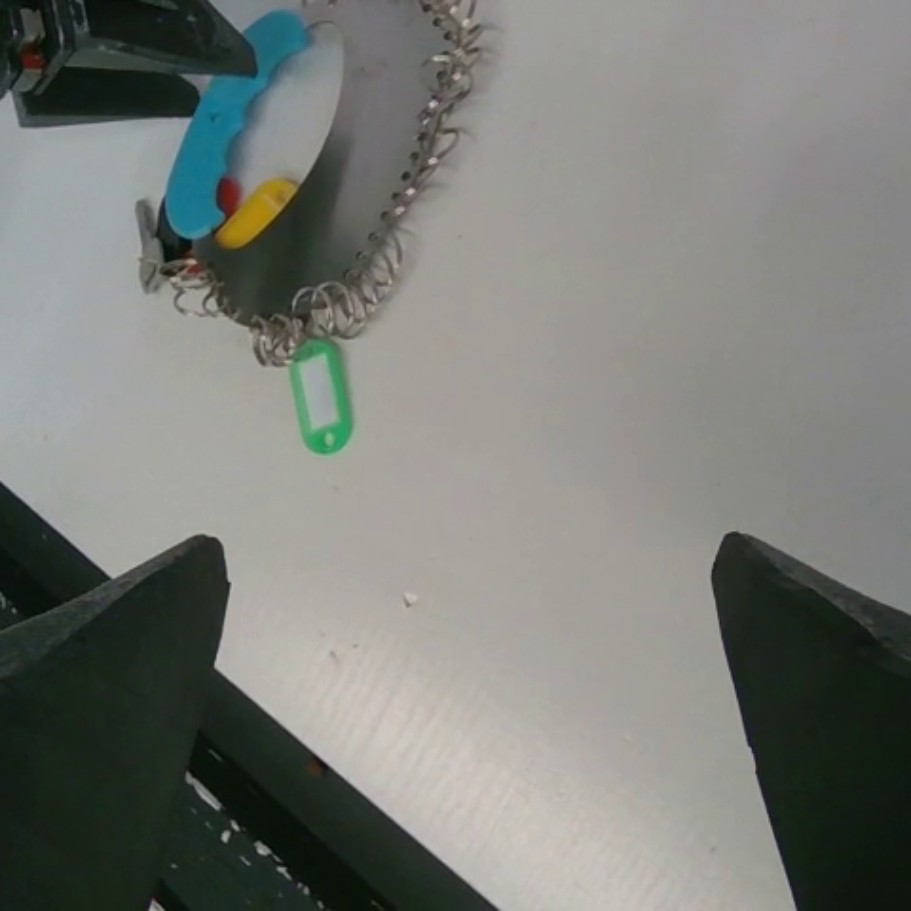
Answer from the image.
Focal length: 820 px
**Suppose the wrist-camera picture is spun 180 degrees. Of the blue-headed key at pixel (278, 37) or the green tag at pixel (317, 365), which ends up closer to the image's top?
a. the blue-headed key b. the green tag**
b.

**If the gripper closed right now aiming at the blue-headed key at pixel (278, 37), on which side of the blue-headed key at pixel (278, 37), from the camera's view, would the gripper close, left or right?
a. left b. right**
b.

